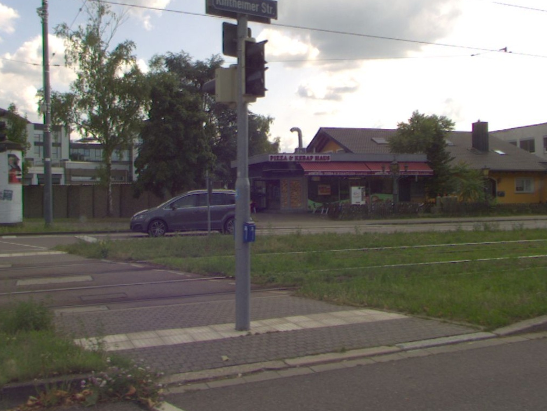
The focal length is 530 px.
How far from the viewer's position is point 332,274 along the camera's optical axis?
9652mm

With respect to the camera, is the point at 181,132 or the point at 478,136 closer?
the point at 181,132

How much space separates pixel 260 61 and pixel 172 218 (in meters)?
15.1

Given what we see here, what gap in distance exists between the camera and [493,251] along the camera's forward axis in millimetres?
13944

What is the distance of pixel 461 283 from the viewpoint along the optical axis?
840cm

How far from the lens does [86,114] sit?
32.2 m

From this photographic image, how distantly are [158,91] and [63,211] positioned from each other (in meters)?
12.7

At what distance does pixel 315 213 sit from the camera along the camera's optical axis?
36.9 metres

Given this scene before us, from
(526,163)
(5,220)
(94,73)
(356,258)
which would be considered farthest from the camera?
(526,163)

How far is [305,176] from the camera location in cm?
3692

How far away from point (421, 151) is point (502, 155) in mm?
14168

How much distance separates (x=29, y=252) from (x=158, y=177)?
1648cm

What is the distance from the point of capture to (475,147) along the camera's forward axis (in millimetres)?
49199

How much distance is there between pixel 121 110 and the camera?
3150 cm

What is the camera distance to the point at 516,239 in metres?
17.0

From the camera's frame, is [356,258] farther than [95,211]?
No

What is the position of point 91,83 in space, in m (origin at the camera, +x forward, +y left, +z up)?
(33.44, 11.85, 7.61)

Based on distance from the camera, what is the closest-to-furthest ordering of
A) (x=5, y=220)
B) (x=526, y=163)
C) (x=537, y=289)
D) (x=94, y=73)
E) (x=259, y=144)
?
(x=537, y=289)
(x=5, y=220)
(x=94, y=73)
(x=526, y=163)
(x=259, y=144)

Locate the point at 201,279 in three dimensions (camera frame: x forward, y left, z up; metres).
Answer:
(9.37, 1.28, -1.25)

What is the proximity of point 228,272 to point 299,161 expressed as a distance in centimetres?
2586

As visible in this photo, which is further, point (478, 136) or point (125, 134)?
point (478, 136)

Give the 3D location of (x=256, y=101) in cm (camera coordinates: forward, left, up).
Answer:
(541, 19, 104)

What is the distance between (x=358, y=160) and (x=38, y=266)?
1101 inches
